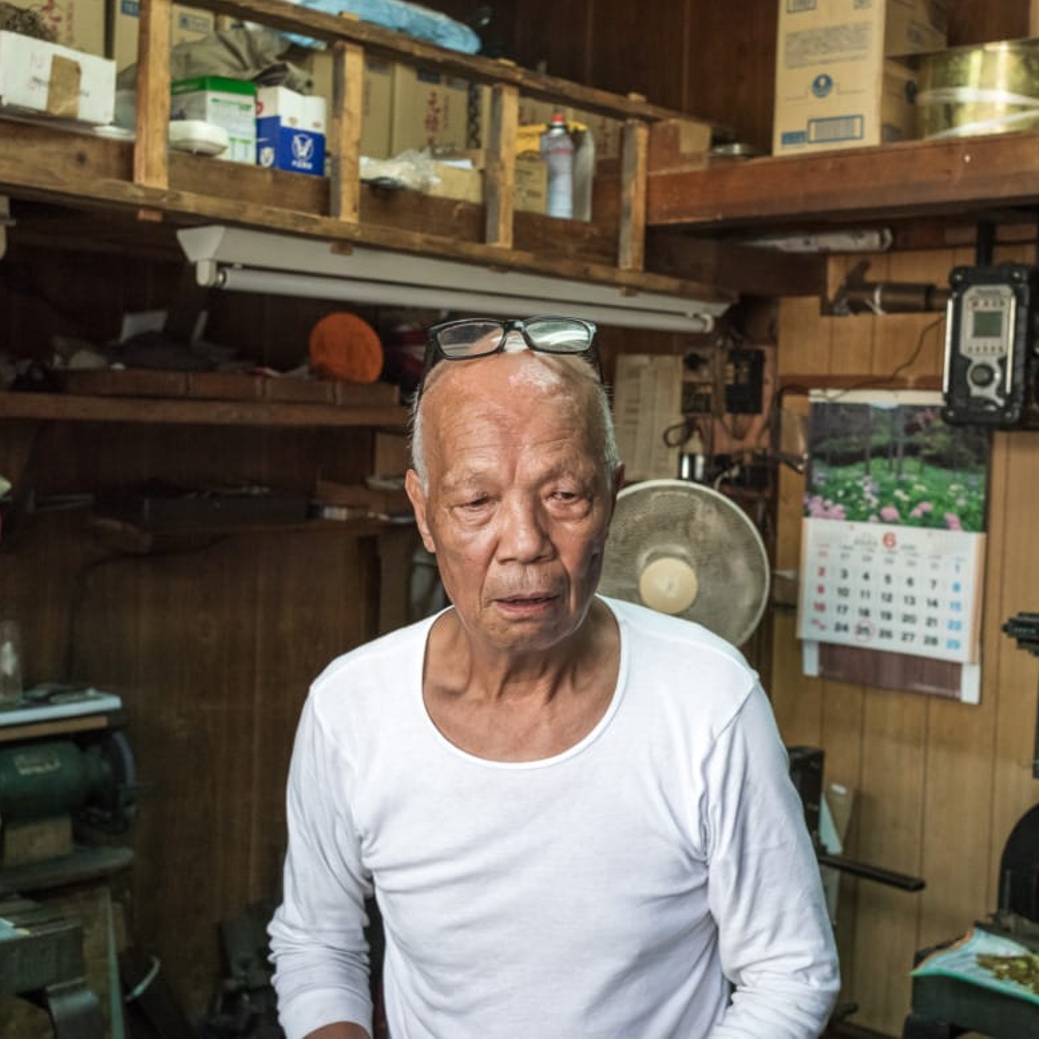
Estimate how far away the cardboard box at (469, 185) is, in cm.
398.0
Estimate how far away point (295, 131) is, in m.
3.447
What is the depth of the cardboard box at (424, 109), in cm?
445.3
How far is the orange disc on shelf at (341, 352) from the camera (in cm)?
458.6
